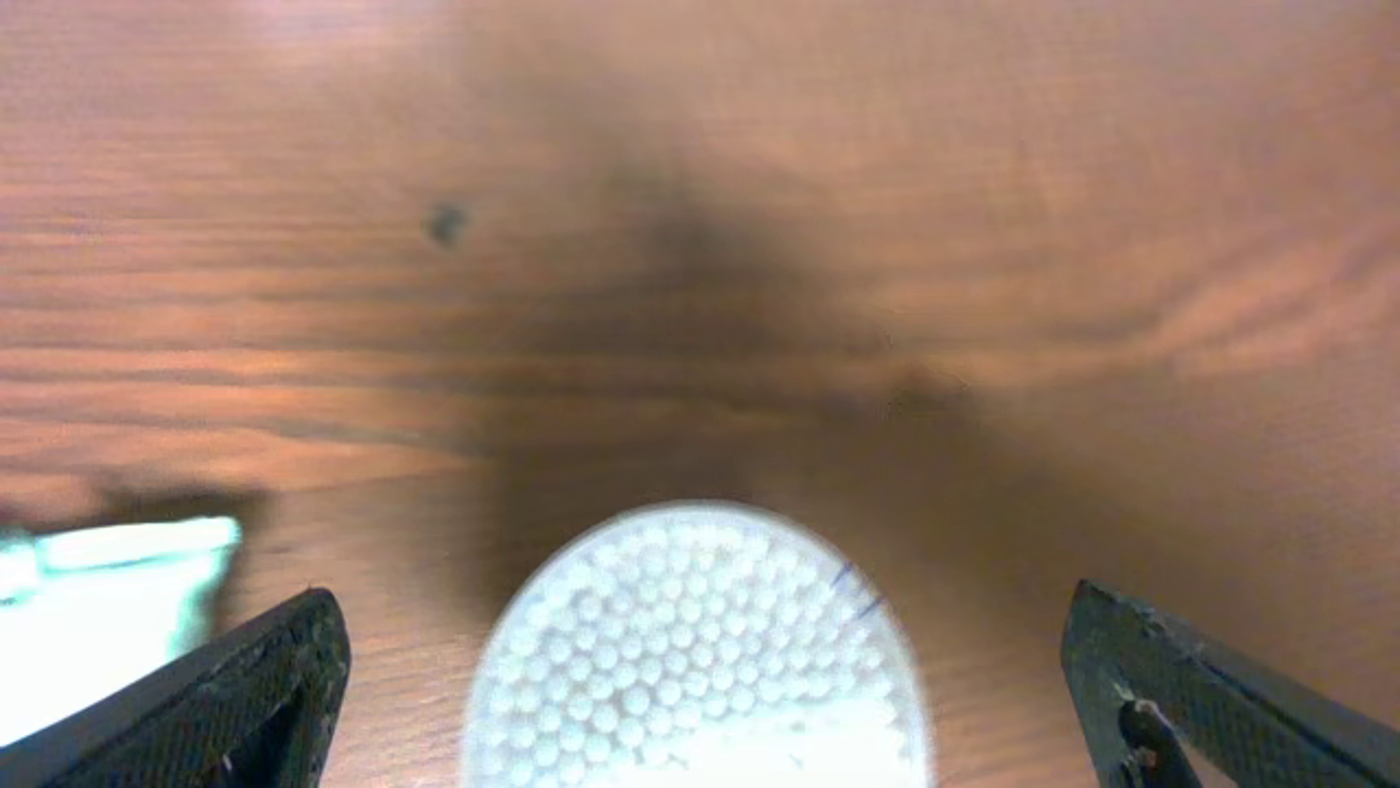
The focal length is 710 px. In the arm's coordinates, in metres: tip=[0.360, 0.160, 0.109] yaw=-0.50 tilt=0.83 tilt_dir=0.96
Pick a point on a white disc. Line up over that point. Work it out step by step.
White disc: at (698, 649)
Where the gripper would land: (670, 661)
Error right in the picture: about 0.004 m
Error up in the picture: about 0.002 m
Picture right, in the arm's axes = (cos(yaw), sin(yaw)) = (cos(-0.50), sin(-0.50)) = (0.878, -0.479)
Picture up, in the arm's axes = (-sin(yaw), cos(yaw)) = (0.479, 0.878)
Move = error right * picture right + error up * picture up = 0.004 * (0.878, -0.479) + 0.002 * (0.479, 0.878) = (0.004, 0.000) m
Goal = tip + move = (0.360, 0.160) + (0.004, 0.000) = (0.364, 0.160) m
Length of the move = sqrt(0.004^2 + 0.000^2) = 0.004 m
Lined up to begin with (within 0.02 m)? 0.004 < 0.02, so yes
